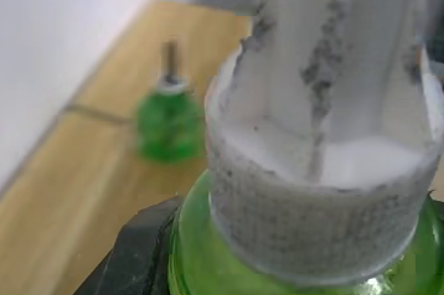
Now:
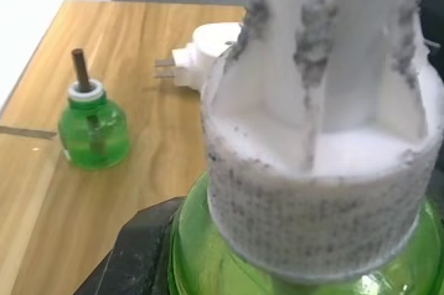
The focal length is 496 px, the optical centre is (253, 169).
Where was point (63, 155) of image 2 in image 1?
[131, 144]
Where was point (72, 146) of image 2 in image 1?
[145, 137]
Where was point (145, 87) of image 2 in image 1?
hidden
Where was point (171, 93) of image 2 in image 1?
hidden
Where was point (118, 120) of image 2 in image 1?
[194, 119]
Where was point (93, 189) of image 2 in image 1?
[156, 182]
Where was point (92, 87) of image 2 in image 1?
[176, 82]
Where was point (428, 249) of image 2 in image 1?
on the gripper
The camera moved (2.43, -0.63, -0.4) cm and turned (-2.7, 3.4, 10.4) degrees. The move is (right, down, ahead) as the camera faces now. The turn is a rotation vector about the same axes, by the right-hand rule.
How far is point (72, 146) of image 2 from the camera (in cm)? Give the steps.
Same point in image 1: (145, 137)
Lens distortion: small
Corrected for the turn = (145, 137) rotated by (2.7, -3.4, -10.4) degrees = (107, 136)
Disparity in x = 107 − 72 = 35 px
Pixels from centre = 107 − 253 = -146 px
Depth = (focal length × move right − pixels from centre × move ahead) / disparity = (496 × 2.43 − (-146) × (-0.4)) / 35 = (1205.28 − 58.4) / 35 = 1146.88 / 35 = 32.8 cm
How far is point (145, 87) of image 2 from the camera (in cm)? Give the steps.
Same point in image 1: hidden, so can't triangulate
Depth by eye ≈ 41.6 cm
